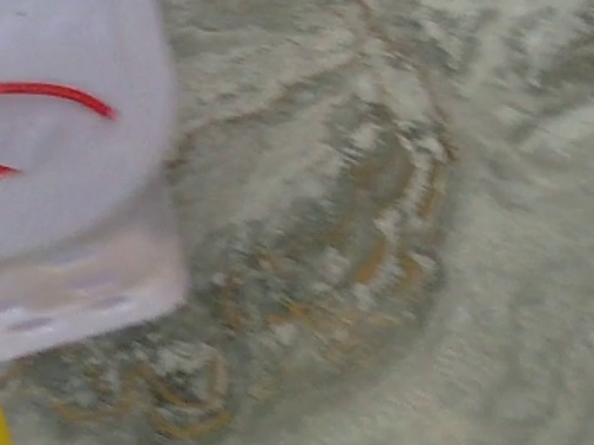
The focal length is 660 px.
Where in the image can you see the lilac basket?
(41,265)

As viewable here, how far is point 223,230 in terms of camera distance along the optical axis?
0.163m

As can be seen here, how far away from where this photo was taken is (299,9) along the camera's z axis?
0.626 feet

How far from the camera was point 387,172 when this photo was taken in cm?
16.9

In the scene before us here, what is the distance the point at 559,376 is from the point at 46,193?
121 millimetres

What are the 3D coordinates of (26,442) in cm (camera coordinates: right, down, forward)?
(-5.7, 4.6, 14.3)

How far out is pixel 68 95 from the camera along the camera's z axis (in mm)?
173

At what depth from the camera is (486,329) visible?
0.153 meters

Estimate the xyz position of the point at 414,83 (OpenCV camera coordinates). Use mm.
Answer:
(33, -39, 180)

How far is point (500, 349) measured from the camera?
151 millimetres

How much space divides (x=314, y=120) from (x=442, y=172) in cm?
3.7

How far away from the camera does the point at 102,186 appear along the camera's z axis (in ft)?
0.247

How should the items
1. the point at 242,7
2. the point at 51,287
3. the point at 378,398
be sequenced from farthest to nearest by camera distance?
the point at 242,7 > the point at 378,398 > the point at 51,287

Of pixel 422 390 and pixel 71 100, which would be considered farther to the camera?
pixel 71 100

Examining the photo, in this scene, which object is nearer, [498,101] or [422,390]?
[422,390]

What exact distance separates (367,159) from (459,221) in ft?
0.094

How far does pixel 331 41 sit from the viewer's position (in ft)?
0.610
